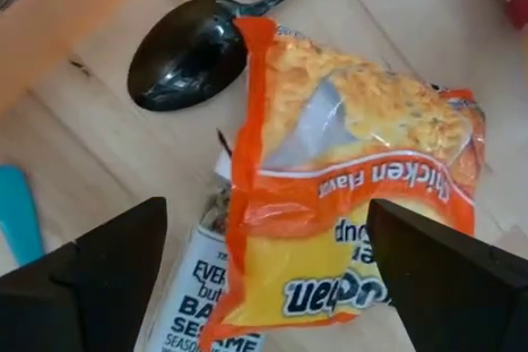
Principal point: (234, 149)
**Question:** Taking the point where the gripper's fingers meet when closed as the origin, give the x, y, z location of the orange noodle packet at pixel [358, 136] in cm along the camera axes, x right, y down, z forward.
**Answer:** (3.5, -2.3, 2.5)

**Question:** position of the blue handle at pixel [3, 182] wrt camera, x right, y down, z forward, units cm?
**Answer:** (-10.6, 1.5, 17.0)

